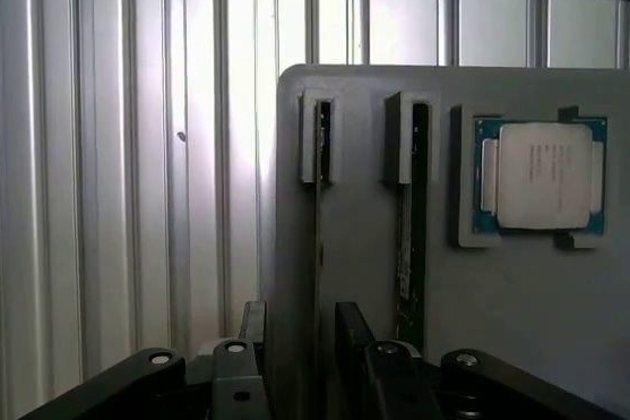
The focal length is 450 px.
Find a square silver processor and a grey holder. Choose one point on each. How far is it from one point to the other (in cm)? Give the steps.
Square silver processor: pixel (540, 177), depth: about 17.5 cm
Grey holder: pixel (359, 241), depth: about 18.9 cm
Offset in the image plane: about 7.4 cm
Depth offset = 18.9 - 17.5 = 1.4 cm
Straight-line distance = sqrt(offset in the image plane^2 + depth offset^2) = sqrt(7.4^2 + 1.4^2) = 7.5 cm
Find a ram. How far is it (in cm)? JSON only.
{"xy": [412, 231], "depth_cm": 17.4}
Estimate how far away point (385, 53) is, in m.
0.195
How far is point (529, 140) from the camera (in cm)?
17.5
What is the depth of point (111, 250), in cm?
19.9
